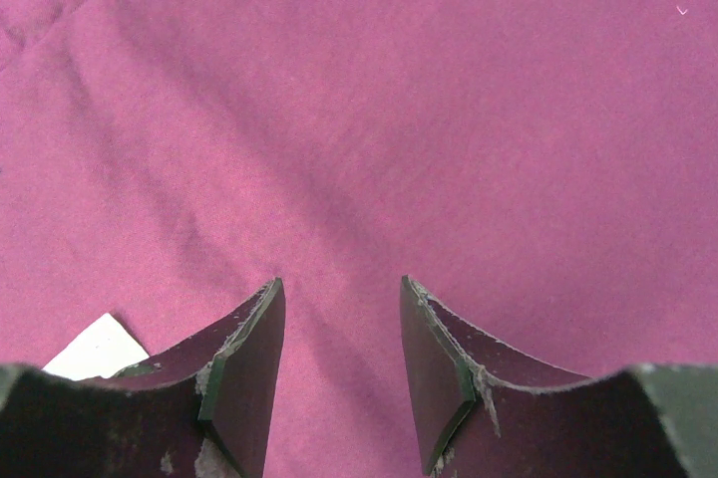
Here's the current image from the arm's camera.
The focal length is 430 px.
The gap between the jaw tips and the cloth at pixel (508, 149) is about 11.9cm.
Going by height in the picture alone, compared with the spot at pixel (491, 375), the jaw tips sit higher.
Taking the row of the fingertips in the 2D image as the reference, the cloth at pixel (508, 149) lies above it.
